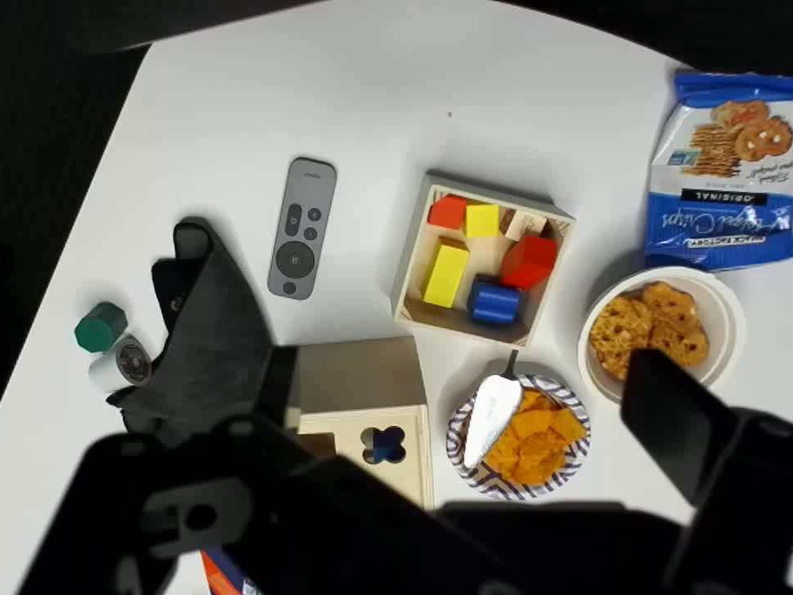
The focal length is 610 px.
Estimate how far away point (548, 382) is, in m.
0.638
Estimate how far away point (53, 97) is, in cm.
125.7
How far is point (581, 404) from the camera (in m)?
0.646
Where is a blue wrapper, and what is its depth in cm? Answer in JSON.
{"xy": [728, 187], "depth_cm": 57.0}
